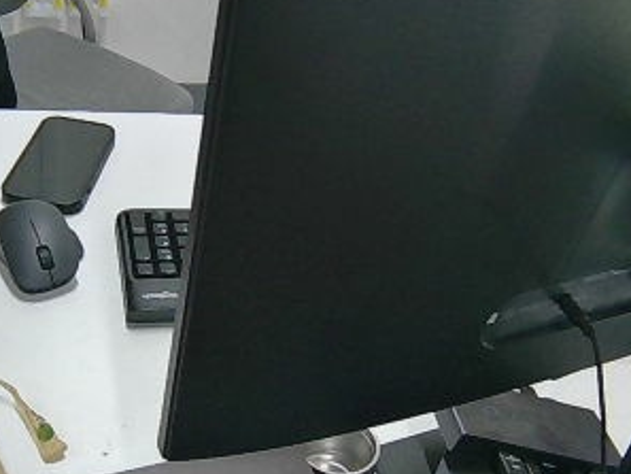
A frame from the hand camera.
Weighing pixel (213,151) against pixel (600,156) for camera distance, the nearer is pixel (213,151).
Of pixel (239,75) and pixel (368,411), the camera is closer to pixel (239,75).
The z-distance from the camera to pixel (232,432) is 50 centimeters.
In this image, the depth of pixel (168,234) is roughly 85 centimeters.
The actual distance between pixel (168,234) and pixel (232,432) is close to 37 centimeters.
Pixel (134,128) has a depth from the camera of 101 centimeters.
